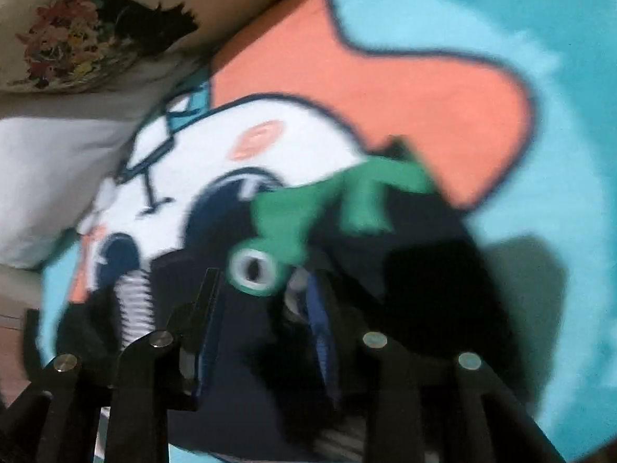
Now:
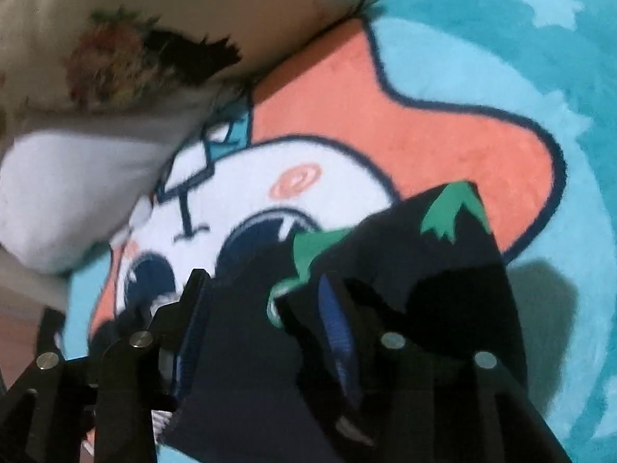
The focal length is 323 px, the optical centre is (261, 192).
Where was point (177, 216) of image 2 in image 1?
[141, 191]
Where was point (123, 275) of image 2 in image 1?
[92, 260]
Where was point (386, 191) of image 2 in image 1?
[350, 139]
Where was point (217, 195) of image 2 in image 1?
[180, 165]
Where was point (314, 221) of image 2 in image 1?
[277, 177]
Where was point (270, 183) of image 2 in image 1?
[231, 145]
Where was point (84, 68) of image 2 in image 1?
[42, 44]
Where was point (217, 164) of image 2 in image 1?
[178, 134]
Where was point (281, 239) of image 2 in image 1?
[243, 199]
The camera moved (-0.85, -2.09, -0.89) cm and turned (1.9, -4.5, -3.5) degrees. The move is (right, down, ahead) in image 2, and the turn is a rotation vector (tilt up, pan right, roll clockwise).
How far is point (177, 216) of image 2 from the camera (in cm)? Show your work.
Match in image 1: (141, 191)
Lens distortion: too large to triangulate
Depth ≈ 32.5 cm
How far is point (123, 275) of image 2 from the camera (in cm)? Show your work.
Match in image 1: (92, 260)
Lens distortion: too large to triangulate
Depth ≈ 36.0 cm
